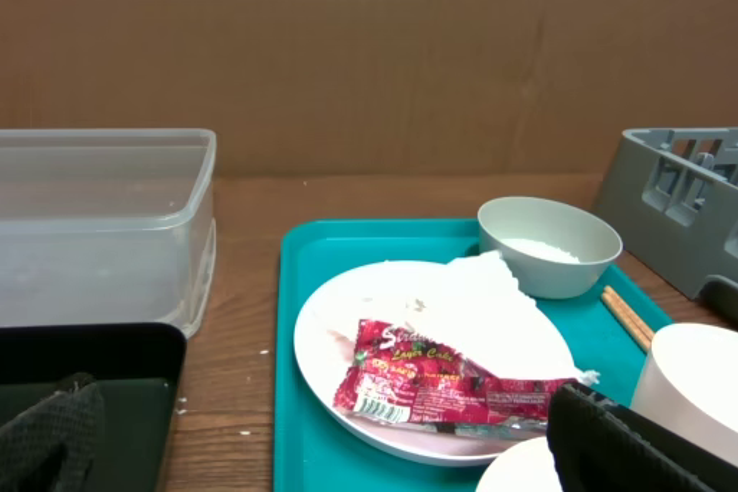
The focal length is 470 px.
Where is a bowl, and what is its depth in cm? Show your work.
Location: (558, 245)
Opposite edges: (505, 197), (592, 284)
Size in the image = sqrt((592 - 505)^2 + (284 - 197)^2) = 123 px
Actual size: about 11.3 cm
Distance from the camera = focal length * actual size / size in the image = 470 * 11.3 / 123 = 43.2 cm
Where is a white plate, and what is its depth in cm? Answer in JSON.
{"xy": [389, 278], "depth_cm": 38.5}
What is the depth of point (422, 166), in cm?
62.9
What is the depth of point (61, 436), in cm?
8.1
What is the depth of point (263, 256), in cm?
44.1
